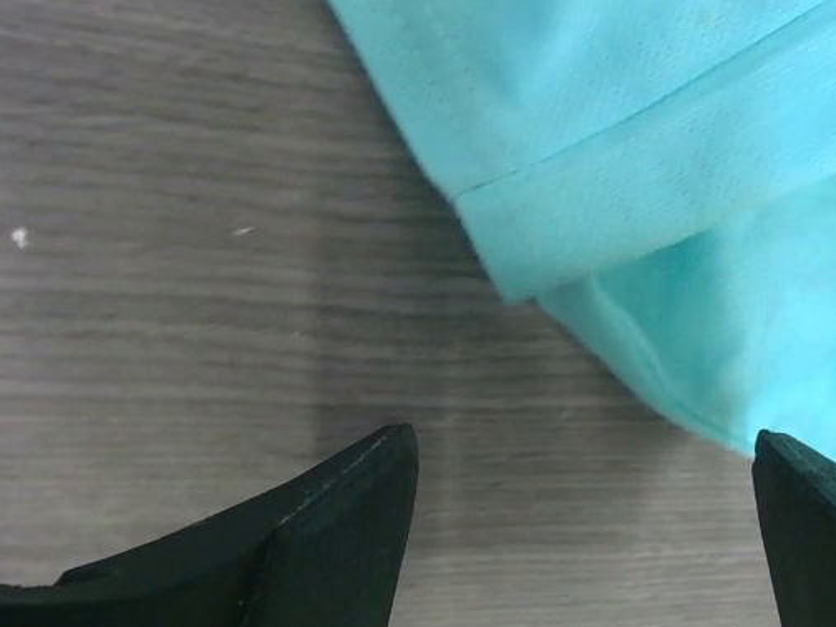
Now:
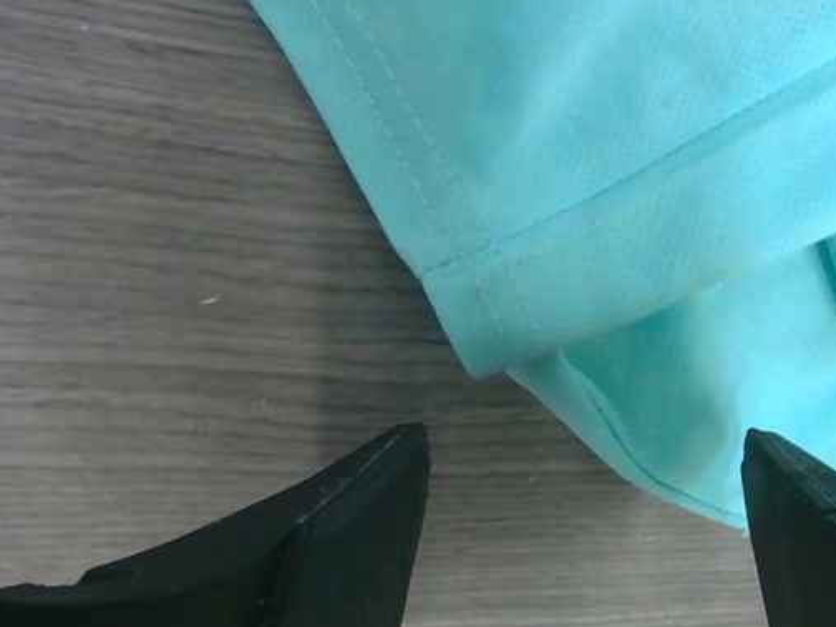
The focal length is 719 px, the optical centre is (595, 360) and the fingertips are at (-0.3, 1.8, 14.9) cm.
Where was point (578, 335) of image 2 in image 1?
[611, 261]
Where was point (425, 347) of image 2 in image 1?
[457, 278]
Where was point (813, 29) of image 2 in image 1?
out of view
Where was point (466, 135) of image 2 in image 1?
[498, 57]
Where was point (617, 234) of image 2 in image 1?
[652, 156]
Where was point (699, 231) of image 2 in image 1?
[736, 152]
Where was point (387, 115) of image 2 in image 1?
[417, 38]
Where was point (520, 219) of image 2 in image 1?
[553, 142]
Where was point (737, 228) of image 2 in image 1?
[774, 148]
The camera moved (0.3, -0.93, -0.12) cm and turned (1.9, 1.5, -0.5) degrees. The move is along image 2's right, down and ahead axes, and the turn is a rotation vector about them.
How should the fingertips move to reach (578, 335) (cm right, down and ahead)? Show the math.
Match in image 1: (611, 261)
Lens distortion: small
Corrected for the turn = (611, 261) rotated by (-1.9, -1.5, 0.5) degrees = (593, 285)
Disparity in y = 285 - 335 = -50 px
Pixels from centre = 285 - 360 = -75 px
Depth = (focal length * move down - pixels from centre * move ahead) / disparity = (719 * (-0.93) - (-75) * (-0.12)) / (-50) = (-668.67 - 9) / (-50) = -677.67 / (-50) = 13.6 cm
Right of the camera = (x - centre x) * depth / focal length = (578 - 595) * 13.6 / 719 = -0.3 cm
Down from the camera = (y - centre y) * depth / focal length = (335 - 360) * 13.6 / 719 = -0.5 cm
From the fingertips = (right, down, depth) - fingertips = (-0.3, -0.5, 13.6) - (-0.3, 1.8, 14.9) = (0.0, -2.3, -1.3) cm
Would closing now pinch that exact spot? no
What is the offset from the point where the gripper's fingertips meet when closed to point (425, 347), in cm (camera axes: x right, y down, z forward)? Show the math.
Match in image 1: (457, 278)
Lens distortion: small
Corrected for the turn = (457, 278) rotated by (-1.9, -1.5, 0.5) degrees = (438, 300)
Disparity in y = 300 - 347 = -47 px
Pixels from centre = 300 - 360 = -60 px
Depth = (focal length * move down - pixels from centre * move ahead) / disparity = (719 * (-0.93) - (-60) * (-0.12)) / (-47) = (-668.67 - 7.2) / (-47) = -675.87 / (-47) = 14.4 cm
Right of the camera = (x - centre x) * depth / focal length = (425 - 595) * 14.4 / 719 = -3.4 cm
Down from the camera = (y - centre y) * depth / focal length = (347 - 360) * 14.4 / 719 = -0.3 cm
From the fingertips = (right, down, depth) - fingertips = (-3.4, -0.3, 14.4) - (-0.3, 1.8, 14.9) = (-3.1, -2.1, -0.5) cm
Would closing now pinch that exact spot? maybe
